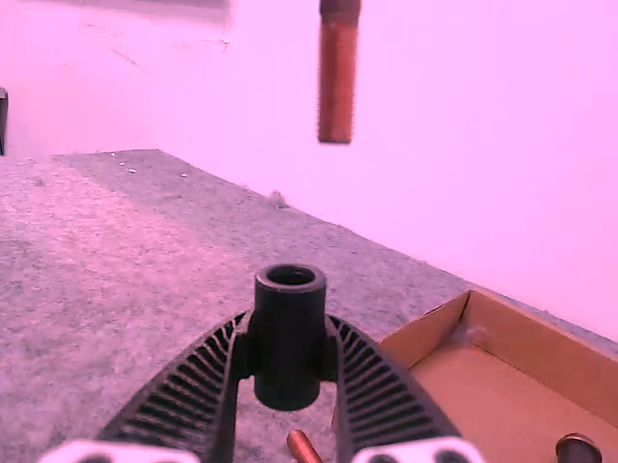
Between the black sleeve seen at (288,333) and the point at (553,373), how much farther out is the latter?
19.0cm

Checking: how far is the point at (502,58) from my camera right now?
39.1cm

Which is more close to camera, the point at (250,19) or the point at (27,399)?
The point at (27,399)

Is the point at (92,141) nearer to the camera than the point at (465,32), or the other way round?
The point at (465,32)

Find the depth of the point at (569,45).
36.0cm

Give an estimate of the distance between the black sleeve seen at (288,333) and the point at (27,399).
19.6cm

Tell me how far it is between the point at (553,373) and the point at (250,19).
48.7cm

